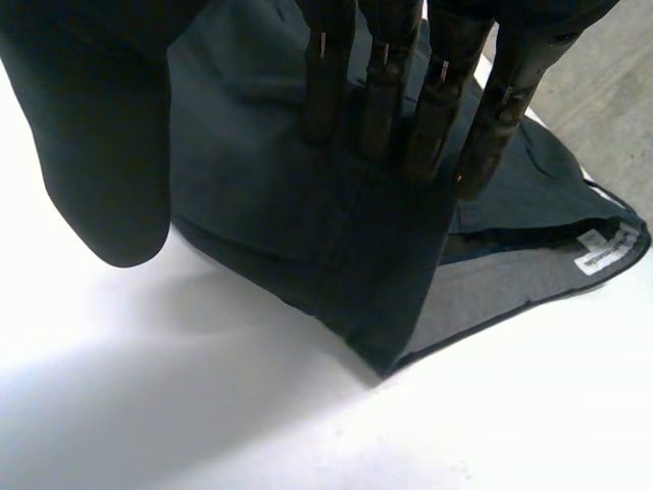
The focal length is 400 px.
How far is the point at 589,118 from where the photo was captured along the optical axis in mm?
597

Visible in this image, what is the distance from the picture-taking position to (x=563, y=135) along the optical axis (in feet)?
2.05

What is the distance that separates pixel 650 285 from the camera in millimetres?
447

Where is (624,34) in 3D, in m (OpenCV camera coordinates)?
(0.423, -0.290, 0.558)

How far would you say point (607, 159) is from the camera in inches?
22.96

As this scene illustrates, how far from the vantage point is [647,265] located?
0.48 meters

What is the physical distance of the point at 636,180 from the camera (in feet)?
1.83

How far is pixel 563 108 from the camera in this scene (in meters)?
0.62

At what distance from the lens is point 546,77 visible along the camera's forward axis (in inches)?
25.19

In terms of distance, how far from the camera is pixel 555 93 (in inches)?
24.86
